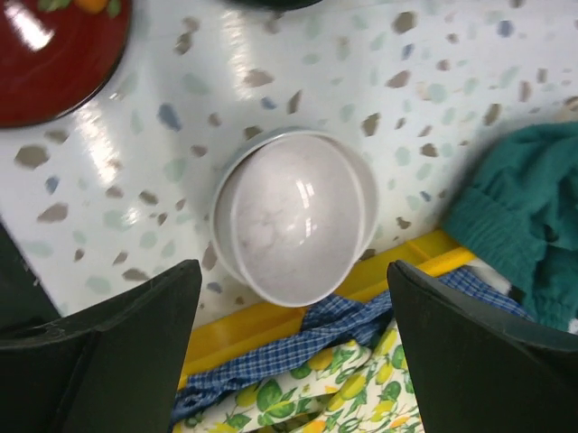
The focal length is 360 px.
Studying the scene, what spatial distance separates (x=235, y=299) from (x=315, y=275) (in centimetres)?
10.1

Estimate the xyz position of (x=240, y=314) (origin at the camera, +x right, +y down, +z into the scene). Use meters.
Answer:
(-0.051, 0.085, 0.328)

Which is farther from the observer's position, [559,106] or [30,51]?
[559,106]

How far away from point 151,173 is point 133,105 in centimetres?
4.7

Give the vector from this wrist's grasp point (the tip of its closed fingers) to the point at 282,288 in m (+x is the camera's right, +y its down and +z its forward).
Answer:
(-0.008, 0.028, 0.098)

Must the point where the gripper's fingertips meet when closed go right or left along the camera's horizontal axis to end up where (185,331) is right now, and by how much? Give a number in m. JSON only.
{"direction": "left", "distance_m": 0.038}

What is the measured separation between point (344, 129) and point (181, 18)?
0.140m

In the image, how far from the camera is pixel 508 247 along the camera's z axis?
0.302 meters

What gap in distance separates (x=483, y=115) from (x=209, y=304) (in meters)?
0.306

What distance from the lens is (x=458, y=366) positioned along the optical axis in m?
0.083

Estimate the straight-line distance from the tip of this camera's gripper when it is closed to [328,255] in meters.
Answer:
0.124

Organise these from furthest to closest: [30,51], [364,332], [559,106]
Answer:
[559,106] → [364,332] → [30,51]

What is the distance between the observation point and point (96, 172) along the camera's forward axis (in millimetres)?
242

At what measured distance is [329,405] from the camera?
276mm

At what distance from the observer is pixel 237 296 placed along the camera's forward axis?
0.327 meters

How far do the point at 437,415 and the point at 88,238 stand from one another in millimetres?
255

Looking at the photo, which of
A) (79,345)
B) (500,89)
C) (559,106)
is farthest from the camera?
(559,106)

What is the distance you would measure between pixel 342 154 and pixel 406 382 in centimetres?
21.2

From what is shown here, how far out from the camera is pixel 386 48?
0.269 m

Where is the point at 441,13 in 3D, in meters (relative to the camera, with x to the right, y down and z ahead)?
(0.112, -0.161, 0.271)

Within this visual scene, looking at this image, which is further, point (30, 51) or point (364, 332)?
point (364, 332)

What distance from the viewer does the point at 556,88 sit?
0.340m

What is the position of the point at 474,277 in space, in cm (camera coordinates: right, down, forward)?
(15.8, 4.9, 31.2)

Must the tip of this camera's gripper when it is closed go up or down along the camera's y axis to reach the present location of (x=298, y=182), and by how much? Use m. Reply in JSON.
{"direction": "up", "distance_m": 0.049}

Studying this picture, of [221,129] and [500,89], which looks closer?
[221,129]

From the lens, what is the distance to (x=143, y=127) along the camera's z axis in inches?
9.42

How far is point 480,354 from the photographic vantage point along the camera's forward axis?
0.072 meters
